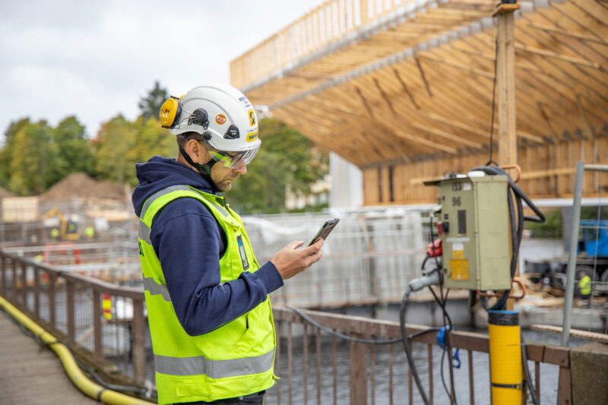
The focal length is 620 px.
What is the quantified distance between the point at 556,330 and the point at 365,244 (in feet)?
71.1

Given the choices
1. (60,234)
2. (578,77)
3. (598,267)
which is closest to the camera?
(578,77)

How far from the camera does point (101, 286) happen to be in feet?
21.7

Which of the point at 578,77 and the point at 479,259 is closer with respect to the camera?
the point at 479,259

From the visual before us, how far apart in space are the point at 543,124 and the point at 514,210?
16.7 meters

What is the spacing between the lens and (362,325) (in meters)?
4.18

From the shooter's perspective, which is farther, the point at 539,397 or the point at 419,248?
the point at 419,248

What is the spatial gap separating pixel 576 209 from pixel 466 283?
2.75 feet

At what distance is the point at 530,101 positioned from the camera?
18.9m

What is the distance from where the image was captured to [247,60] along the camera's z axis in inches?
958

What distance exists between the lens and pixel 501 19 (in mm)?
6172

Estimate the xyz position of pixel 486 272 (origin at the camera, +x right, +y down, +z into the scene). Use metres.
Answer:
(1.20, 0.46, 4.03)

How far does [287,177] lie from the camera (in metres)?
52.1

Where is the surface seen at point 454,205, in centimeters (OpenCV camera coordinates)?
(103, 2, 420)

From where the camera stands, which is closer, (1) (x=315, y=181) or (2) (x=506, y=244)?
(2) (x=506, y=244)

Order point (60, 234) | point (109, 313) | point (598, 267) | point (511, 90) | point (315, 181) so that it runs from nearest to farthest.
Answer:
point (511, 90) < point (109, 313) < point (598, 267) < point (60, 234) < point (315, 181)

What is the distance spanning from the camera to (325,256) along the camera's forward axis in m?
24.8

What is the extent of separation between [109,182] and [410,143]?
56.3 meters

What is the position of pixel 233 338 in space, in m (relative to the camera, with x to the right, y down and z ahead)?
(-0.24, 0.46, 2.09)

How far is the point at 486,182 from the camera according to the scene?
405cm

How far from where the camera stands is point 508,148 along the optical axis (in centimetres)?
679

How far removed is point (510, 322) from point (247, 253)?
214 cm

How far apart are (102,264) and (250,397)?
27178 millimetres
